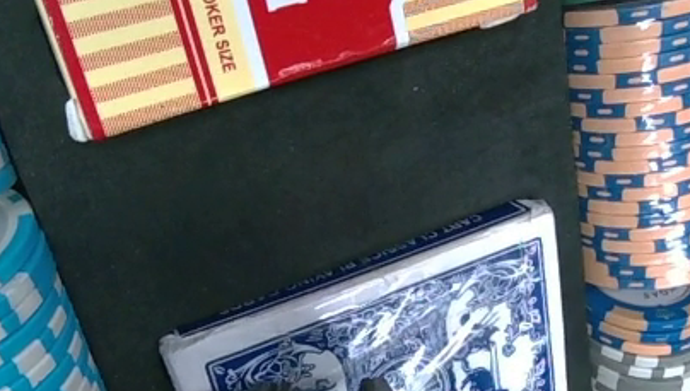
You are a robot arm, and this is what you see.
Query: camera distance: the surface at [634, 50] less than the surface at [122, 205]? (Y/N)
Result: N
Query: depth of the surface at [224, 274]
Answer in cm.
Result: about 14.4 centimetres
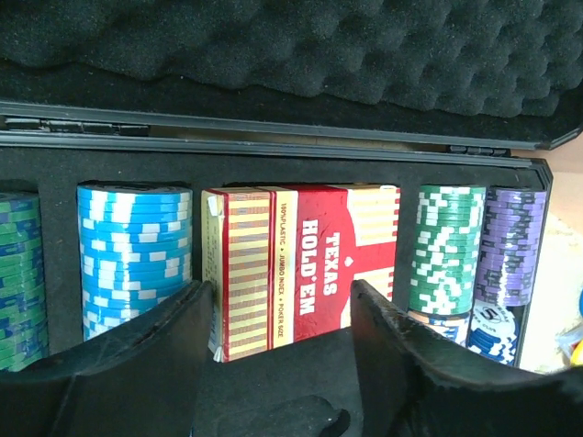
Query: camera distance: the surface at [476, 179] less than the surface at [307, 188]? (Y/N)
Result: N
Query: depth of the surface at [168, 206]
Answer in cm.
Result: about 13.8 centimetres
